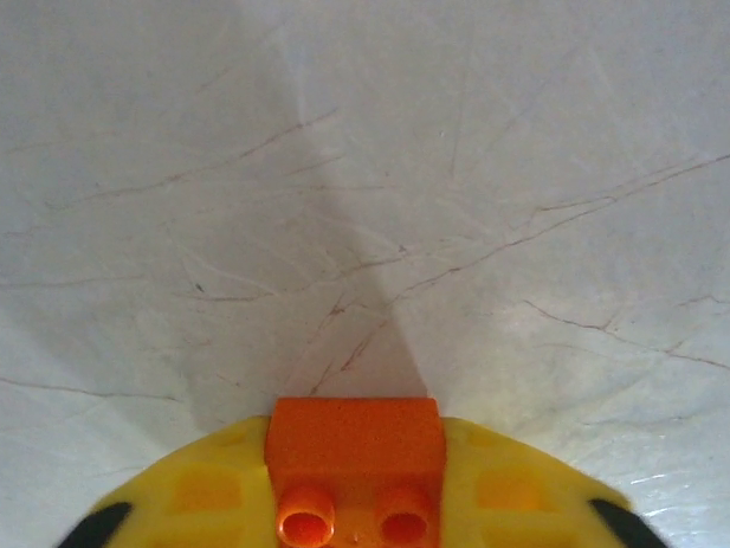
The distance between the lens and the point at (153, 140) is 2.9 inches.
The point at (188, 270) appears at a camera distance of 3.2 inches.
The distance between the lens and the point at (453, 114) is 2.8 inches.
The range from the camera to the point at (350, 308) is 3.3 inches.
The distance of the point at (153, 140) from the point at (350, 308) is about 1.7 inches.
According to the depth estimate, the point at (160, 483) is 2.6 inches from the camera.
